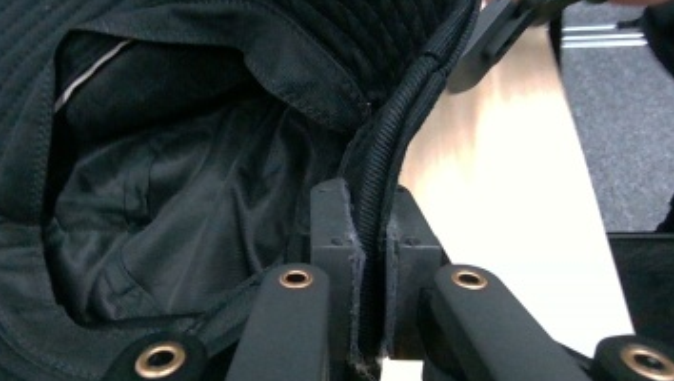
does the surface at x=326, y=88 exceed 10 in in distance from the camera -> nope
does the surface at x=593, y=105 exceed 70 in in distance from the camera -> nope
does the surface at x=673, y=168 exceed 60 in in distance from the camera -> nope
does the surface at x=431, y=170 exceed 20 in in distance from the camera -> nope
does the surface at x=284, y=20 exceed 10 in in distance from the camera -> nope
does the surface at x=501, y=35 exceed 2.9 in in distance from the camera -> yep
